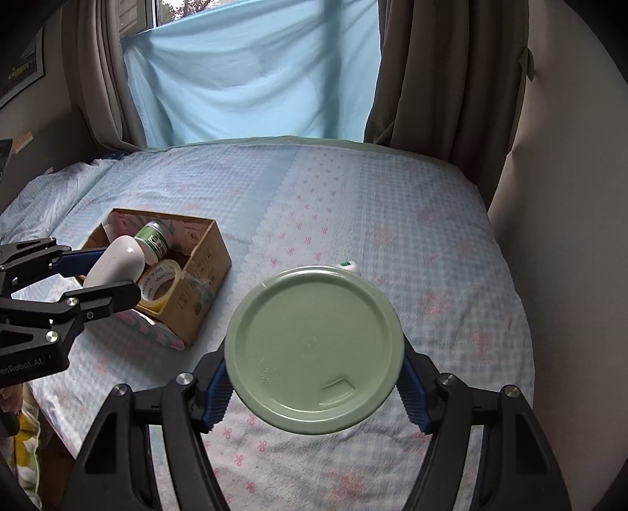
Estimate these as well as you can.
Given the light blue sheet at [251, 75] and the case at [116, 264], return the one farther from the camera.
light blue sheet
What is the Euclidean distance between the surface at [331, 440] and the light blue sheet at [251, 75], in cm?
113.4
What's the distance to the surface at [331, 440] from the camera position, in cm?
22.9
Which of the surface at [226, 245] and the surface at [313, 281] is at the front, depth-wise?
surface at [313, 281]
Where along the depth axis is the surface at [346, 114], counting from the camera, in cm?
81.8
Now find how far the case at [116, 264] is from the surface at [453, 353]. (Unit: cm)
38.1
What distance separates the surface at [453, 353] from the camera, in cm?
28.5
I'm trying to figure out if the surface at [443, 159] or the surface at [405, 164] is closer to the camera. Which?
surface at [405, 164]
